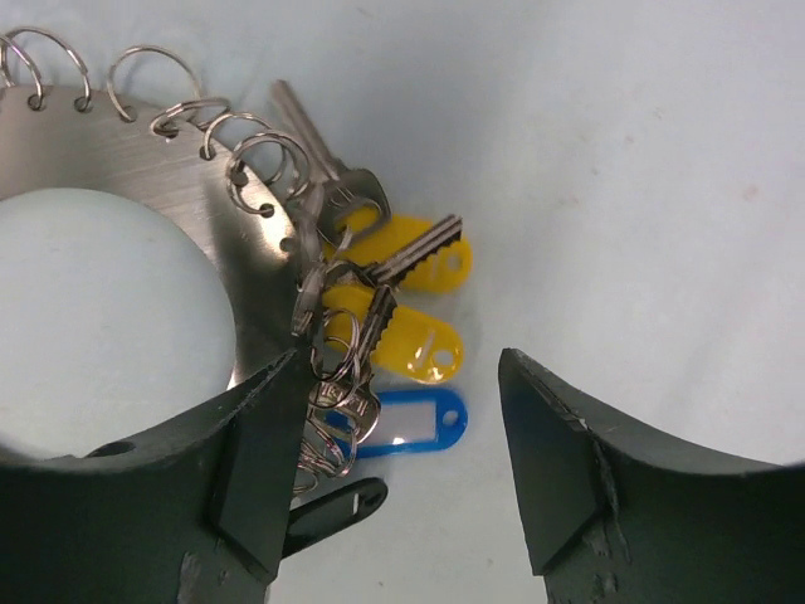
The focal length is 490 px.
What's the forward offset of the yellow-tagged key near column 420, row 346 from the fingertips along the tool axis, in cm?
1.0 cm
